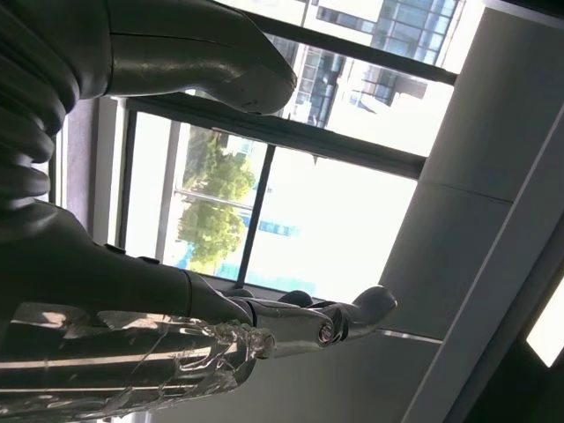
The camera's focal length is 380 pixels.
The picture puts point <474, 269> at a depth of 3.14 m.
The picture puts point <501, 206> at a depth of 2.93 m.
The picture puts point <461, 201> at a depth of 2.93 m.
The picture puts point <304, 165> at a depth of 3.00 m.
The picture puts point <421, 99> at a depth of 2.78 m.
The picture puts point <281, 34> at a depth of 2.65 m.
